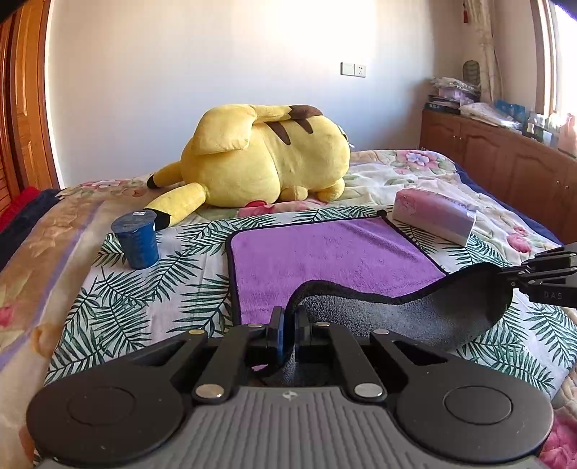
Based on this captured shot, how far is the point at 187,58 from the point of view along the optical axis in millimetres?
1095

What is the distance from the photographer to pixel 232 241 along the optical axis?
1.276 ft

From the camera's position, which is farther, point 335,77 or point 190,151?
point 335,77

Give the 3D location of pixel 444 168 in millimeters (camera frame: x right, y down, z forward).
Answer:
(572, -304, 849)

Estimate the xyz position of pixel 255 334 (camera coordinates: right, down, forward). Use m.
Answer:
(-0.013, 0.032, 0.098)

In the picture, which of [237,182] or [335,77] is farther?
[335,77]

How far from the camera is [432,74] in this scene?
1.41 metres

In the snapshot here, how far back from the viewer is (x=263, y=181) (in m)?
0.52

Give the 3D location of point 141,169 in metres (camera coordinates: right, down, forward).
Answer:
(-0.875, -0.474, 1.356)

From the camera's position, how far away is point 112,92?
41.52 inches

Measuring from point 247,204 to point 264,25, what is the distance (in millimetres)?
1278

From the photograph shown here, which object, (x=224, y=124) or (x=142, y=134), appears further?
(x=142, y=134)

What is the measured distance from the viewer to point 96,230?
16.83 inches

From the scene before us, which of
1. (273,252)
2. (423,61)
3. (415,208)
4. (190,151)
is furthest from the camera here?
(423,61)

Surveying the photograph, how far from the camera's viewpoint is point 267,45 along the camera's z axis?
1165mm

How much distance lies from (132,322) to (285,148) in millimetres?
441

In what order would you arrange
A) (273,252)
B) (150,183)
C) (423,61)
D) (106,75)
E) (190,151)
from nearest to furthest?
1. (273,252)
2. (190,151)
3. (150,183)
4. (106,75)
5. (423,61)

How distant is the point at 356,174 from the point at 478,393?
0.77m

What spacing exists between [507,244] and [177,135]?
1.55 meters

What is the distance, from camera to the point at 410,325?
0.19 m

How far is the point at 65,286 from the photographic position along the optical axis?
29.3 centimetres

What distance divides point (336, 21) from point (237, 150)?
138.3cm

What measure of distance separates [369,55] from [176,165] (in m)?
1.44
